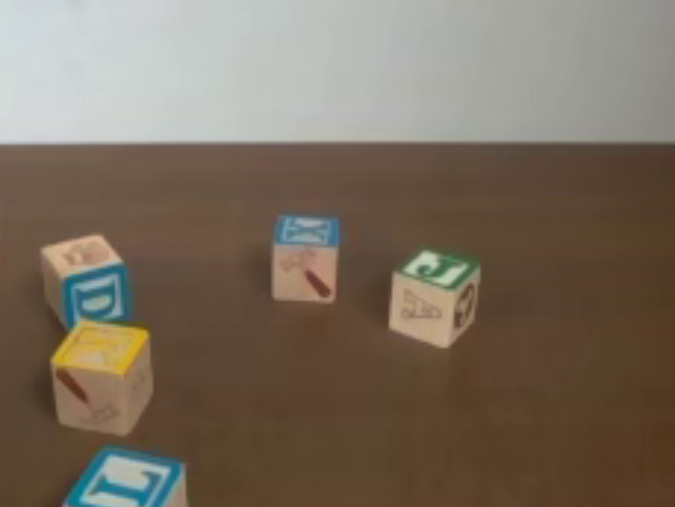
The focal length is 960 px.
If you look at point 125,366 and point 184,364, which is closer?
point 125,366

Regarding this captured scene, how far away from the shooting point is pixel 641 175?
0.612 m

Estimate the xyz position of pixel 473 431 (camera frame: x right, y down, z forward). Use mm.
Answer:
(53, 71, 384)

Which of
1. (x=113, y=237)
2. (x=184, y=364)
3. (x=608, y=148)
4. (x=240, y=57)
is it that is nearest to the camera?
(x=184, y=364)

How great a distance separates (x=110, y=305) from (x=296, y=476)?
130 millimetres

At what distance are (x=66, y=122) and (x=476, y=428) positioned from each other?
35.9 cm

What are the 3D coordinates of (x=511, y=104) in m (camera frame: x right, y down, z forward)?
(0.113, -0.098, 0.637)

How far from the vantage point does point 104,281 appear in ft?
1.394

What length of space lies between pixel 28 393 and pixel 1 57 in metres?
0.280

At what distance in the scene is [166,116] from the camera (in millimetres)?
619

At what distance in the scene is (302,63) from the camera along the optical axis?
60.9cm

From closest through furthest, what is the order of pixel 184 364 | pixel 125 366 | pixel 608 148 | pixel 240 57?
pixel 125 366, pixel 184 364, pixel 240 57, pixel 608 148

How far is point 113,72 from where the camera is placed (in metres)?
0.600

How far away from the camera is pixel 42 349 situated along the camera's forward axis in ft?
1.372

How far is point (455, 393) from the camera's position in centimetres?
40.5

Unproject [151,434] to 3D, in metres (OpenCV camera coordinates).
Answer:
(-0.073, 0.071, 0.372)

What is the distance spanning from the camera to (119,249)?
19.78 inches

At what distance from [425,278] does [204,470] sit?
5.33 inches

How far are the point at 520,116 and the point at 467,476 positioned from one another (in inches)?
13.34

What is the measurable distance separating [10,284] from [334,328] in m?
0.163

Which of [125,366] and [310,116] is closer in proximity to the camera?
[125,366]

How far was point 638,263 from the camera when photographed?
0.511 m

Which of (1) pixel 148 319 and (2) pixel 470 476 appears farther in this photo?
(1) pixel 148 319
